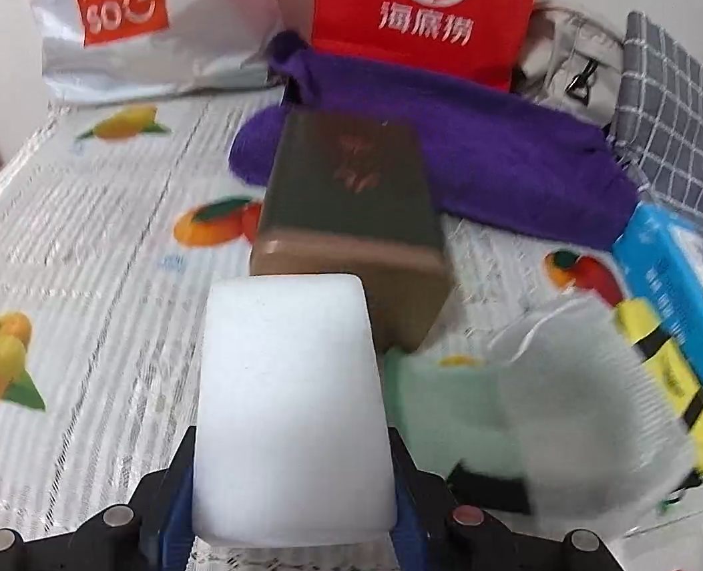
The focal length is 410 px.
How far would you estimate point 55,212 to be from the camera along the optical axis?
0.740ft

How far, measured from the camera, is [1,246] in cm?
20.0

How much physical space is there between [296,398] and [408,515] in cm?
4.1

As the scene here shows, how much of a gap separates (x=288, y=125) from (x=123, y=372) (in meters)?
0.154

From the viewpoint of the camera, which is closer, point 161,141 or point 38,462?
point 38,462

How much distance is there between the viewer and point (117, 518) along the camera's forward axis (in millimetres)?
62

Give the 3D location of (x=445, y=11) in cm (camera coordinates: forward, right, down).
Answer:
(34.6, 10.6, -28.2)

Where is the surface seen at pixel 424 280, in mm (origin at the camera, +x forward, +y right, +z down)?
(161, 29, -2)

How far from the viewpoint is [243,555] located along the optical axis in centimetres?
12.5

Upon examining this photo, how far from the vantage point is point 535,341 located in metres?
0.170

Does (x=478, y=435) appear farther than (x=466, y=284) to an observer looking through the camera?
No

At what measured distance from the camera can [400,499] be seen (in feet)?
0.284

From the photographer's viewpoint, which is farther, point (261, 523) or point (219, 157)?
point (219, 157)

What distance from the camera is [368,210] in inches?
6.64

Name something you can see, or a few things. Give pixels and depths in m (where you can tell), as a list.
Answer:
- box (351, 217): 0.164 m
- sponge (291, 411): 0.099 m
- bed (44, 242): 0.207 m
- mesh pouch (593, 403)
- towel (465, 149): 0.351 m

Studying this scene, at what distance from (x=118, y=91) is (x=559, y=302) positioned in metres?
0.403

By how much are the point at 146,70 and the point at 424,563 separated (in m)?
0.401

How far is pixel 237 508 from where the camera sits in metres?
0.081
